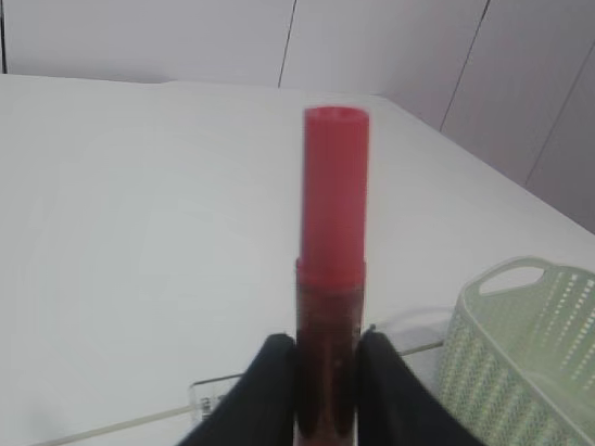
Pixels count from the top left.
Depth to the red glue pen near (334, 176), please.
Options: 9.3 cm | 4.5 cm
Answer: 9.3 cm
Left or right: where is the basket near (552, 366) relative to the jaws?
Options: right | left
Answer: right
remaining gripper advance to the basket?
Options: 54.7 cm | 11.3 cm | 24.9 cm | 5.2 cm
Answer: 24.9 cm
Alignment to the red glue pen, two components please: lateral and vertical.
Options: right: 0.1 cm, down: 4.8 cm | right: 0.1 cm, up: 4.8 cm
Answer: right: 0.1 cm, up: 4.8 cm
